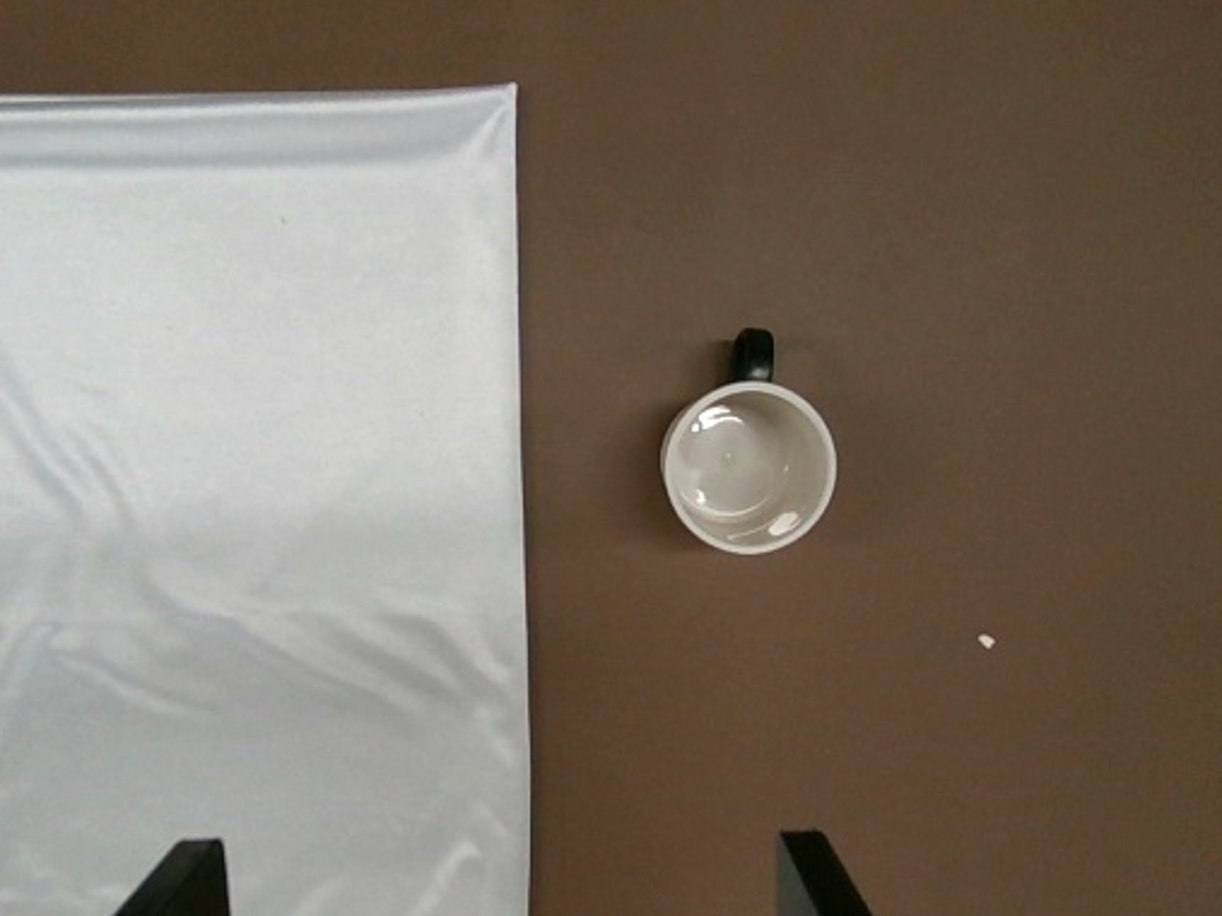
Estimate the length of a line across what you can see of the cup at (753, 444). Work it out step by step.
Physical size ≈ 10.4 cm
Edges: (669, 495), (813, 409)
Apparent size = √((813 − 669)² + (495 − 409)²) = 168 px
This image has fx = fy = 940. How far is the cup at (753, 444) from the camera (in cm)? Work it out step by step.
Depth = focal length × physical size ÷ apparent size = 940 × 10.4 ÷ 168 = 58.2 cm
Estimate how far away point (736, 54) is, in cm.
57.5
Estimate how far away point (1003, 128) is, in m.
0.575
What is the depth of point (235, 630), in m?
0.625
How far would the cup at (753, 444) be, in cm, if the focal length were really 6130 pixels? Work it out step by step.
Depth = focal length × physical size ÷ apparent size = 6130 × 10.4 ÷ 168 = 379.5 cm
